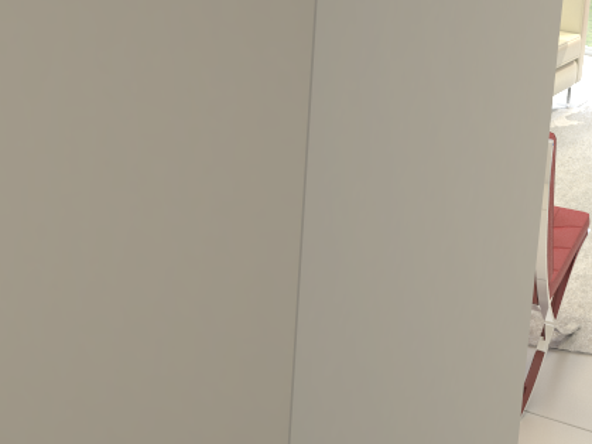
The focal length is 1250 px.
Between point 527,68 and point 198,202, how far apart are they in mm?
696

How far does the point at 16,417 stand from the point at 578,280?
10.2ft

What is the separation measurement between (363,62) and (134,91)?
274 mm

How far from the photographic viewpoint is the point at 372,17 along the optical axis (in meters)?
1.45

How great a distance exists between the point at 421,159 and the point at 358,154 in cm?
19

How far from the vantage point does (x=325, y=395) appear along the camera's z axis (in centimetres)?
156

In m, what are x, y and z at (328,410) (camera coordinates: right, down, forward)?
(0.04, 0.23, 1.58)

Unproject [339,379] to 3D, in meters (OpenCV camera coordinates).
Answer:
(0.06, 0.19, 1.59)

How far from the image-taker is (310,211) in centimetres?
142

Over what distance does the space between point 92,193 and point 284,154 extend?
292 mm

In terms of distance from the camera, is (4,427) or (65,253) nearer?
(65,253)

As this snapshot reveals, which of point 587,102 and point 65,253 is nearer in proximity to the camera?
point 65,253

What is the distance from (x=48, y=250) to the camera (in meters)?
1.63

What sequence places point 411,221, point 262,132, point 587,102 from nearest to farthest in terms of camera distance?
point 262,132, point 411,221, point 587,102

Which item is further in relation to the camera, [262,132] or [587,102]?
[587,102]

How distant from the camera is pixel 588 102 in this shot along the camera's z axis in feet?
23.0

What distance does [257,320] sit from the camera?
1.48 metres

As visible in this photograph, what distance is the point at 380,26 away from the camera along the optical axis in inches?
57.9

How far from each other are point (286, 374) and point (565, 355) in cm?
265

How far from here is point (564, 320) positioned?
13.7ft

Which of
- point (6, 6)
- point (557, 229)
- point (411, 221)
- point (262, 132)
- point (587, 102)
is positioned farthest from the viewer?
point (587, 102)

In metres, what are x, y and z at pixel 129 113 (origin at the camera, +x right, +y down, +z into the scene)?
(-0.20, -0.13, 1.50)

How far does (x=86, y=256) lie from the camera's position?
160 cm
